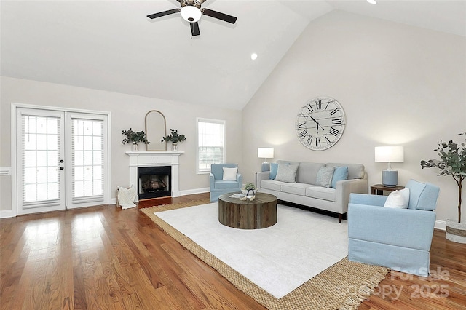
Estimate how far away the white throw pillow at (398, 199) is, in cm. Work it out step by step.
Opposite edges: (385, 201), (409, 201)
Physical size ≈ 26.9 cm
Apparent size = 409 - 385 = 24 px
Focal length ≈ 220 px
Distance from the camera = focal length · physical size / apparent size = 220 · 26.9 / 24 = 246.6 cm
